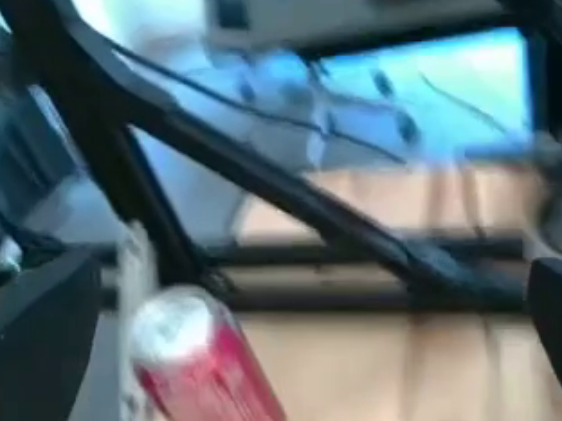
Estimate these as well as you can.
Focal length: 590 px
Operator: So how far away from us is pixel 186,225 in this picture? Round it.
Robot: 48 cm
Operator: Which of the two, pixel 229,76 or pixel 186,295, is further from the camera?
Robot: Pixel 229,76
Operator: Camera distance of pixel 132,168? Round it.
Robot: 43 cm
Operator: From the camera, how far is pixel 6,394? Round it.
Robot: 7 cm
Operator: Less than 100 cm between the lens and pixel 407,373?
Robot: Yes
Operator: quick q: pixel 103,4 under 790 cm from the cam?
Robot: Yes
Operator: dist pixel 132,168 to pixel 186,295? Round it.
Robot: 12 cm
